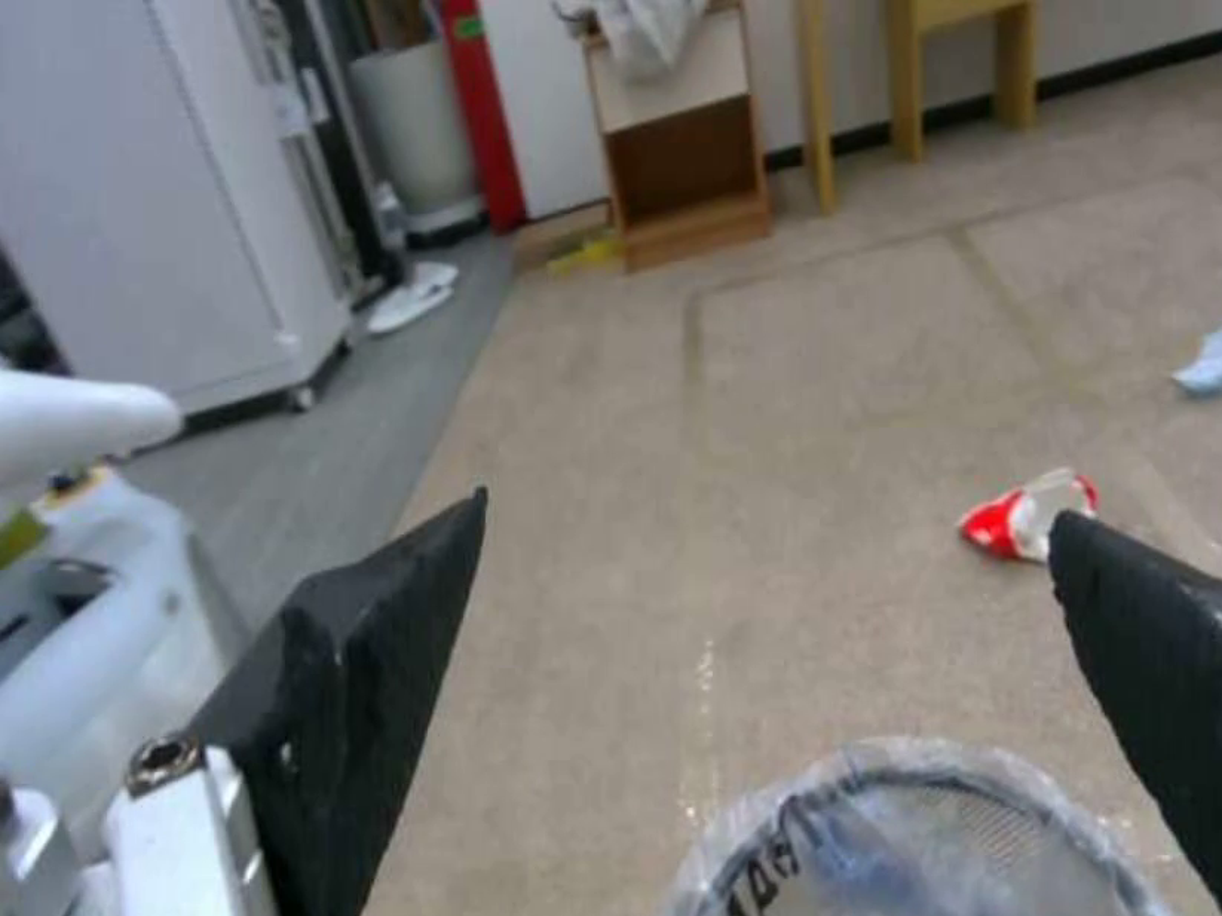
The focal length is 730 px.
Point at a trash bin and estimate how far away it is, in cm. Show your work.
Position in the image: (922, 870)
Opposite edges: (677, 875), (1134, 873)
Size in the image = √((1134 − 677)² + (875 − 873)²) = 457 px
Physical size ≈ 22.3 cm
Depth = focal length × physical size / size in the image = 730 × 22.3 / 457 = 35.6 cm
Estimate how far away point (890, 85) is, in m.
2.25
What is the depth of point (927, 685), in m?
0.81
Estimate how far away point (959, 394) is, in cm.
121.0
